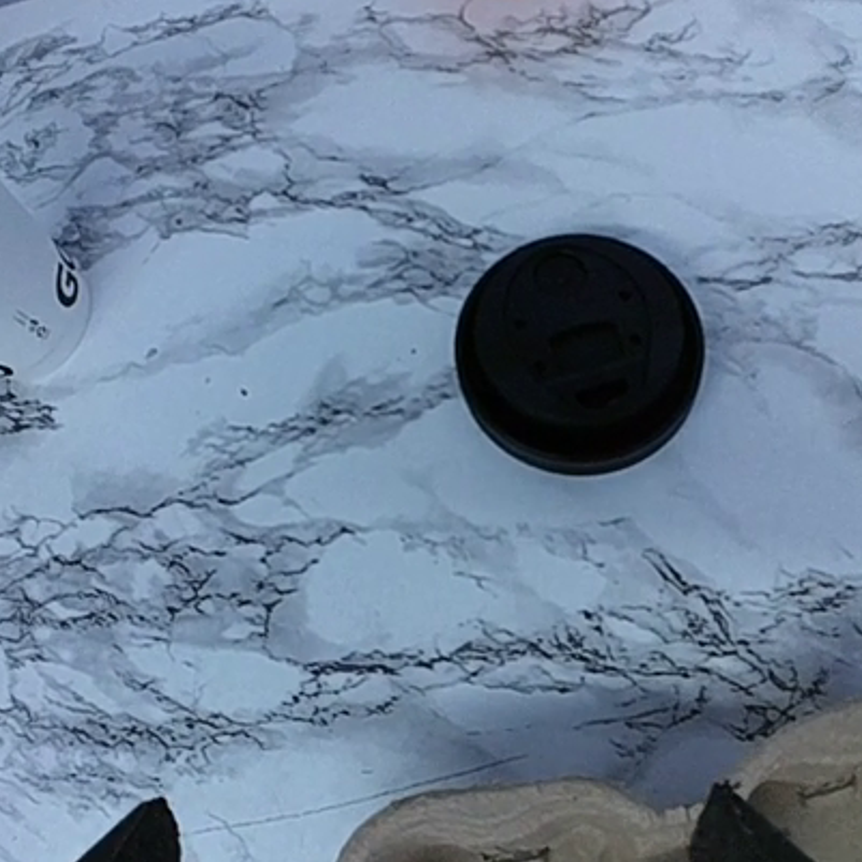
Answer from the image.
Query: With the camera's rightward direction counted as positive, is the sideways correction the gripper needs to line up with the black lid located at column 579, row 334 negative or positive?
Result: positive
Query: From the camera's view, does the black lid located at column 579, row 334 add to the count of things on the gripper's left side?
Result: no
